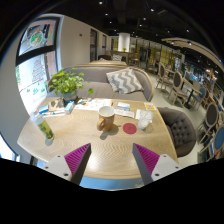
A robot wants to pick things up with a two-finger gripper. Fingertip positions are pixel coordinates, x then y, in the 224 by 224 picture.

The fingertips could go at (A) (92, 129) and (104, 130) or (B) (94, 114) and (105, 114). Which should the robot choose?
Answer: B

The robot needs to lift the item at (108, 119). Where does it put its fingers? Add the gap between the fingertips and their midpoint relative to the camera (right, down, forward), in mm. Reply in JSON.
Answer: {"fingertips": [[98, 118], [115, 117]], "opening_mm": 90, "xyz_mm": [-30, 33, 453]}

